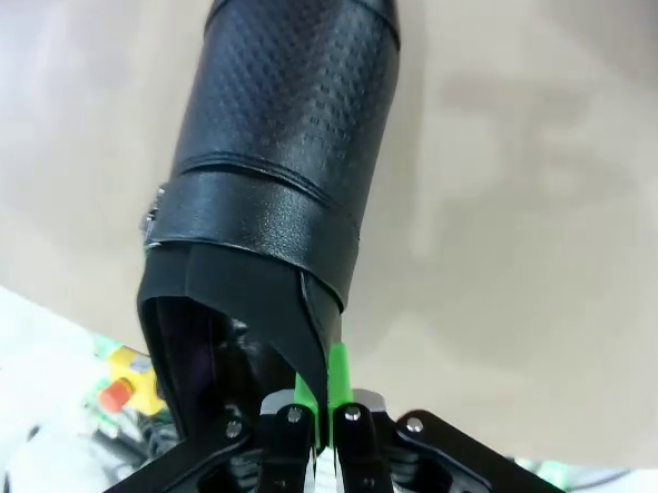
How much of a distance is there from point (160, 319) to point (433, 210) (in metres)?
0.156

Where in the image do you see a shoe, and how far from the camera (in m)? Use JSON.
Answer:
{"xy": [286, 126], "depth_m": 0.114}

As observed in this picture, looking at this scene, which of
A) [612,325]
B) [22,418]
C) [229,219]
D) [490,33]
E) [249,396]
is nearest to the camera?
[229,219]

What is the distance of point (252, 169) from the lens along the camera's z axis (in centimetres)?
11.0

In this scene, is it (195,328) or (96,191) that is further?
(96,191)

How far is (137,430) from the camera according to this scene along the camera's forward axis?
0.548 m

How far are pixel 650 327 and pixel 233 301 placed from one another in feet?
0.841

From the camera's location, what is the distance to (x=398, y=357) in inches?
10.13

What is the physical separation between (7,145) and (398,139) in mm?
379

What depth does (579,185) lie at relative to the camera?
0.630ft

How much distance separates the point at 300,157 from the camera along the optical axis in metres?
0.114

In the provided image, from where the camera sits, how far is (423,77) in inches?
7.86

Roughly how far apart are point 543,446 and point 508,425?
0.040m

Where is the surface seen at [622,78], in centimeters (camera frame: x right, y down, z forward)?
(16.1, -9.2, 16.5)

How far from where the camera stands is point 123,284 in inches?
12.21

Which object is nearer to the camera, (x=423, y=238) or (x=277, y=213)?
(x=277, y=213)

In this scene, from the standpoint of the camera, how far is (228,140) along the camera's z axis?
0.112 m

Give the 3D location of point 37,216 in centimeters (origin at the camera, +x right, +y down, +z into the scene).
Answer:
(-28.4, -3.1, 32.1)
